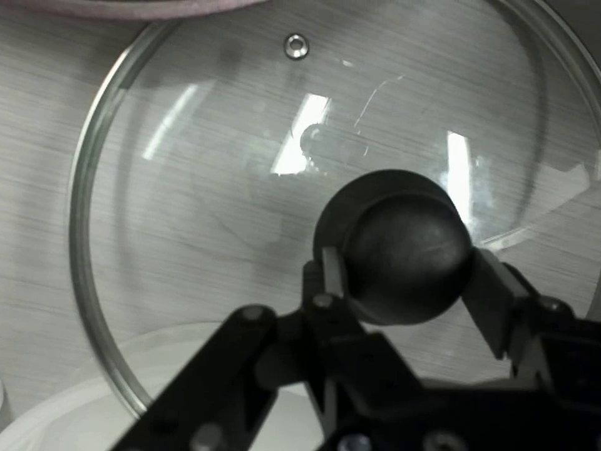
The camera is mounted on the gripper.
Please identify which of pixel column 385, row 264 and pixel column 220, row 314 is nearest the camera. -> Pixel column 385, row 264.
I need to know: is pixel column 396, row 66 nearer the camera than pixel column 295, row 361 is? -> No.
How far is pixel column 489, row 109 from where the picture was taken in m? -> 0.218 metres.
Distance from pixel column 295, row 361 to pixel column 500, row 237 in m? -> 0.175 metres.
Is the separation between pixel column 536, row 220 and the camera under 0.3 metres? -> Yes.
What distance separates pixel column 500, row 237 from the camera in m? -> 0.248 metres.
